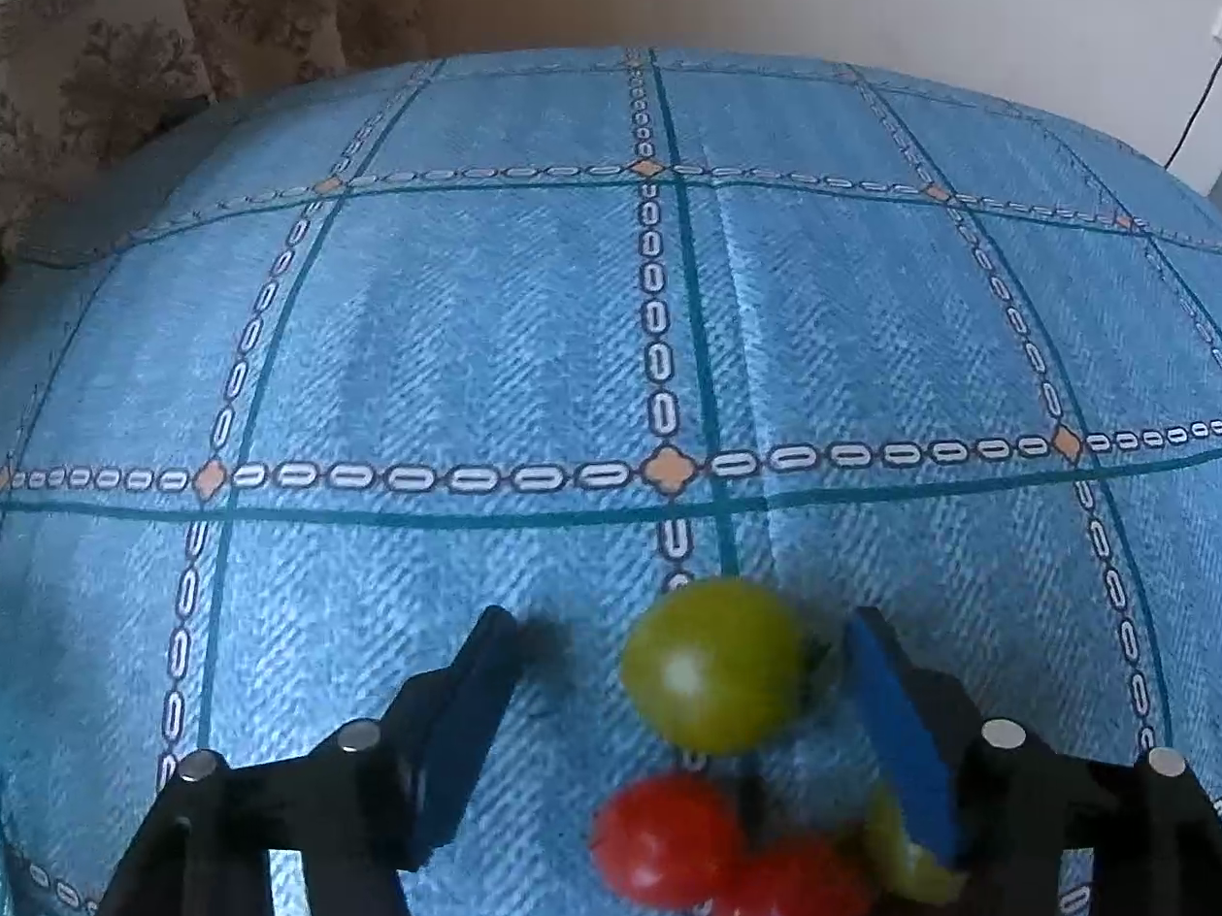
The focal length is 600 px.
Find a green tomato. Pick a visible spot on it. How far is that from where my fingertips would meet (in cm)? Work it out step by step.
Where the fingertips would meet: pixel (677, 623), depth ≈ 13.1 cm
Green tomato: pixel (712, 660), depth ≈ 9.7 cm
Ahead = object depth - fingertip depth = 9.7 - 13.1 = -3.4 cm
Right of the fingertips ≈ 0.6 cm
Down from the fingertips ≈ -0.2 cm
Straight-line distance = sqrt(ahead^2 + right^2 + down^2) = sqrt((-3.4)^2 + 0.6^2 + (-0.2)^2) = 3.5 cm
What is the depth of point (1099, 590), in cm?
13.6
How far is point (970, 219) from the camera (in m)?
0.21
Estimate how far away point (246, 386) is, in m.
0.14
